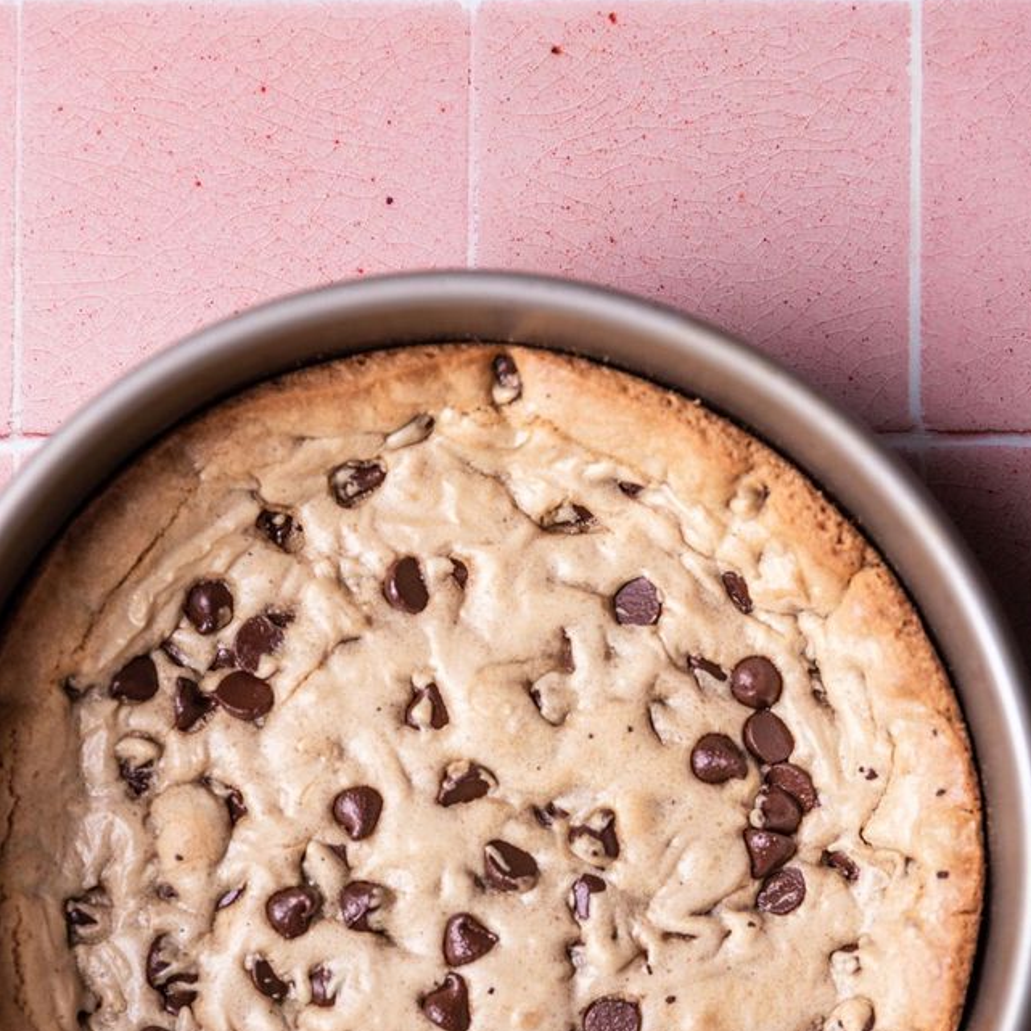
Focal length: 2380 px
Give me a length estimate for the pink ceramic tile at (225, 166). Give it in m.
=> About 0.110 meters
